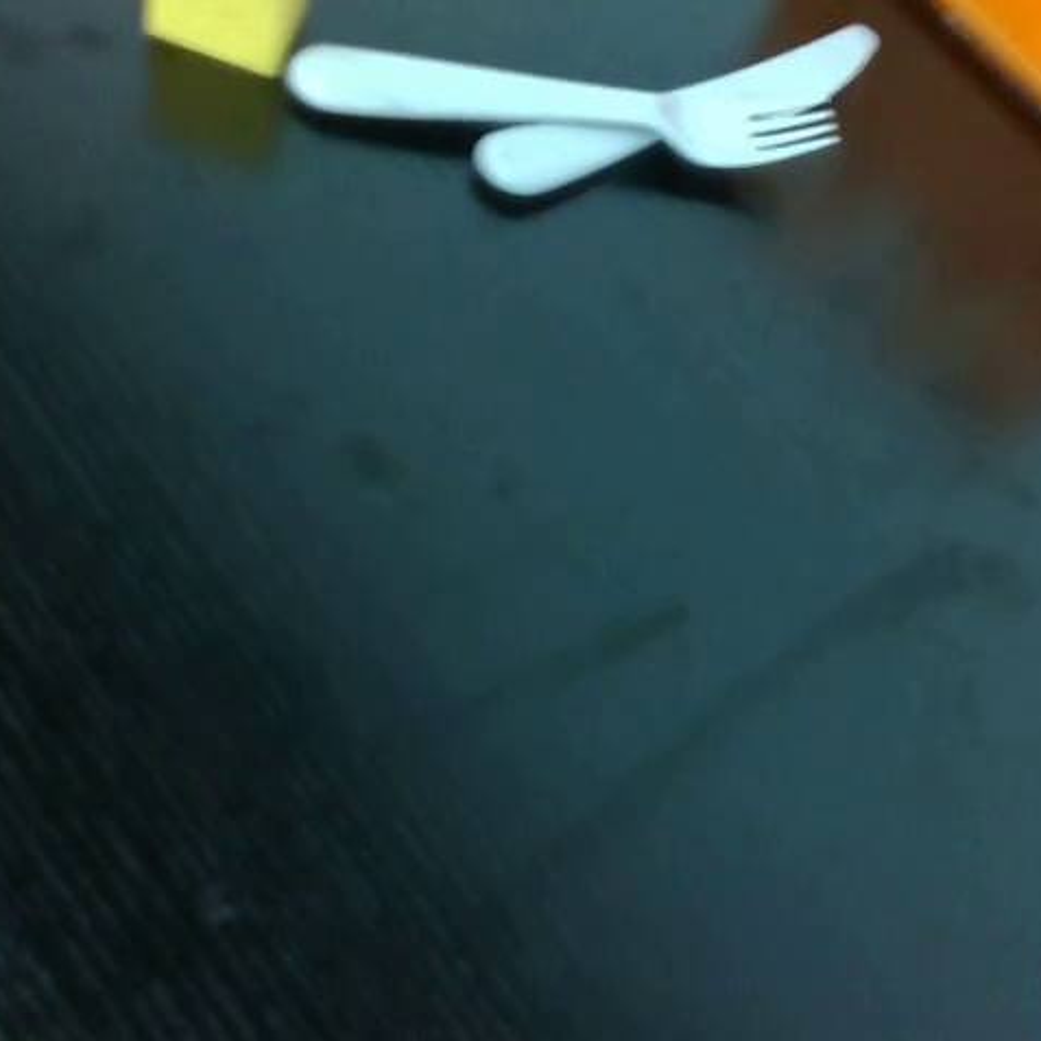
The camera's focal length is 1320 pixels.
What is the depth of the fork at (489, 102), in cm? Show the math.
Physical span ≈ 17.6 cm
Endpoints: (286, 78), (834, 143)
Span in the image = √((834 − 286)² + (143 − 78)²) = 552 px
Depth = focal length × physical span ÷ span in the image = 1320 × 17.6 ÷ 552 = 42.1 cm
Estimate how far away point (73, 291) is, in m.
0.316
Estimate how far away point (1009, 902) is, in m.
0.320
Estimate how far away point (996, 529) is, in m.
0.379
